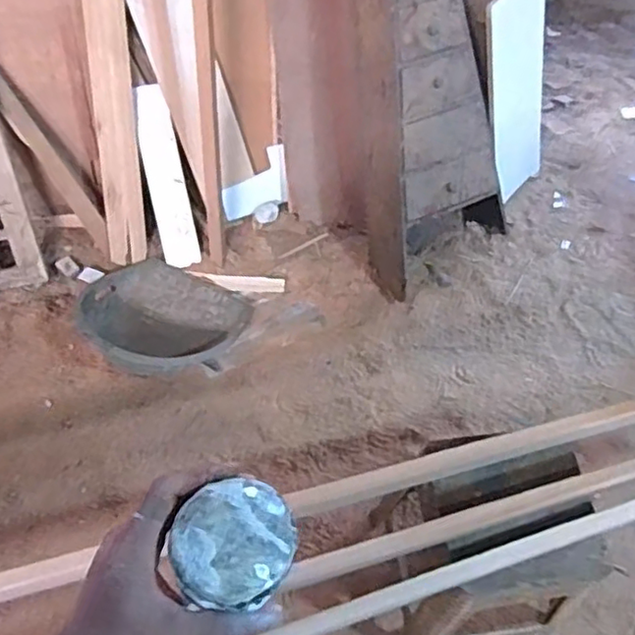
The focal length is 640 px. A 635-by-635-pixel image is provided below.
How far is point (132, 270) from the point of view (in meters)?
1.875

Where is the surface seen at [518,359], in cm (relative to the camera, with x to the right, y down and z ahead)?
(56.8, 11.8, 180.4)

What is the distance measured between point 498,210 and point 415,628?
117.8 cm

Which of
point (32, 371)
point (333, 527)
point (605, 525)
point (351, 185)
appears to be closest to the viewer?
point (605, 525)

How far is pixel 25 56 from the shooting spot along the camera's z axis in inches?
66.81

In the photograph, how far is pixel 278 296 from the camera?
1884 millimetres

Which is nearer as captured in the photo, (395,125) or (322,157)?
(395,125)

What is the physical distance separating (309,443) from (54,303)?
851 millimetres

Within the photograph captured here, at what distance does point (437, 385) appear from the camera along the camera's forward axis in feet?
5.733

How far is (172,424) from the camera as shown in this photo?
5.502 feet

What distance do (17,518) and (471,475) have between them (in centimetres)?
109.4

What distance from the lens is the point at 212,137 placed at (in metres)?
1.742

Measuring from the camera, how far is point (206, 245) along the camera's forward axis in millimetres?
1910

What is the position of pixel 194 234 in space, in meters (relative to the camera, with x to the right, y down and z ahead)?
(-0.371, -0.250, 1.918)

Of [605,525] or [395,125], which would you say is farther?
[395,125]

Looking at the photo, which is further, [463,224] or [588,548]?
[463,224]

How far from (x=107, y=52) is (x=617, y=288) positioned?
62.81 inches

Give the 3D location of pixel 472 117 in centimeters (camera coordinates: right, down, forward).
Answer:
(41.7, -53.9, 172.0)

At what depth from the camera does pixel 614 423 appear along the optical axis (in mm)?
1148

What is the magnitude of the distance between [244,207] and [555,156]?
3.676ft

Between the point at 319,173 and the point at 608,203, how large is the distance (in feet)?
3.147

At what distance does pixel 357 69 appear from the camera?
5.878 ft

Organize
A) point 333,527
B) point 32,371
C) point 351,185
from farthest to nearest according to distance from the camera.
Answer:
point 351,185, point 32,371, point 333,527
